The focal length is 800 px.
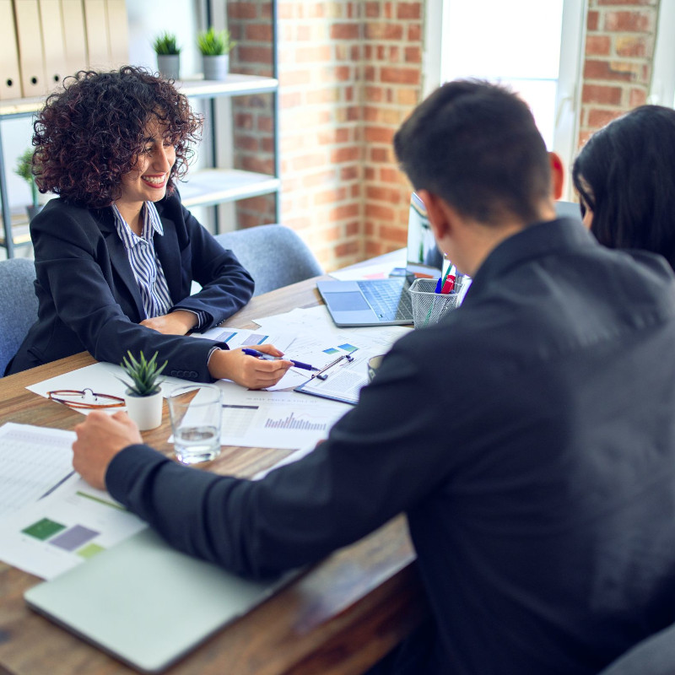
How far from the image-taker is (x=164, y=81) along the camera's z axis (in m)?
1.98

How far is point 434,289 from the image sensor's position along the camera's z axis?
6.06 feet

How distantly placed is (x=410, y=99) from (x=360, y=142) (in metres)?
0.35

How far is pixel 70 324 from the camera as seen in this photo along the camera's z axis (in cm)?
168

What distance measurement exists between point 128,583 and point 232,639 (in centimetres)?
15

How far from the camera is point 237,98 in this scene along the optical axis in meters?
3.48

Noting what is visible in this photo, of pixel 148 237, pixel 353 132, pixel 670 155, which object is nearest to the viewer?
pixel 670 155

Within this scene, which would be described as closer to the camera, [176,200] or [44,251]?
[44,251]

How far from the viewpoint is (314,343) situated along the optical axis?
1712 millimetres

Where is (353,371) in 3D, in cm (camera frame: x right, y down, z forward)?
(3, 7, 157)

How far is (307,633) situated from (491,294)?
417 millimetres

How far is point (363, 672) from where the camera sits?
3.39ft

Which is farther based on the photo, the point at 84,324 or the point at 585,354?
the point at 84,324

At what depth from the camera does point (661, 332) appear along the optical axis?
0.89 metres

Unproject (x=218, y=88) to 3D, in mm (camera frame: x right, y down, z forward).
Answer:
(-436, -910, 2912)

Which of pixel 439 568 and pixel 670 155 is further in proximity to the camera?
pixel 670 155

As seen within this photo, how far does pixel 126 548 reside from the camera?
976mm

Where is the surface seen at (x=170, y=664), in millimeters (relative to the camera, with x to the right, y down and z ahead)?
(-169, 333, 812)

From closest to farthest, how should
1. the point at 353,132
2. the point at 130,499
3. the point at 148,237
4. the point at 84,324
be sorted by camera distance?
the point at 130,499 → the point at 84,324 → the point at 148,237 → the point at 353,132

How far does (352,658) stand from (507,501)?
0.88 feet

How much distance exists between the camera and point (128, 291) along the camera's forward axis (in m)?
1.84

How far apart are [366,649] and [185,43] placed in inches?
114

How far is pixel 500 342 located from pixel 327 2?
9.92ft
